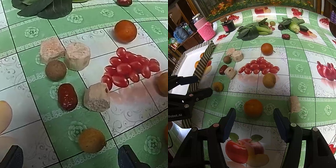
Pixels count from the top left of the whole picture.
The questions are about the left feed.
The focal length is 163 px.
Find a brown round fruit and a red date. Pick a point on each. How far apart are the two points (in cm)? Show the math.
Brown round fruit: at (55, 70), depth ≈ 16.6 cm
Red date: at (66, 97), depth ≈ 15.8 cm
Offset across the image ≈ 3.1 cm
Depth offset = 16.6 - 15.8 = 0.8 cm
Distance = √(offset across the image² + depth offset²) = √(3.1² + 0.8²) = 3.2 cm
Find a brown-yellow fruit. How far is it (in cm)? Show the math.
Position in the image: (92, 140)
Edge pixels: (81, 150), (101, 131)
Span in pixels = √((101 - 81)² + (150 - 131)²) = 28 px
Physical span ≈ 2.4 cm
Depth = focal length × physical span / span in pixels = 163 × 2.4 / 28 = 14.0 cm
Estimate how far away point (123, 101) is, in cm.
17.5
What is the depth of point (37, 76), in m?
0.181
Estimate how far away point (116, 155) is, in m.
0.152
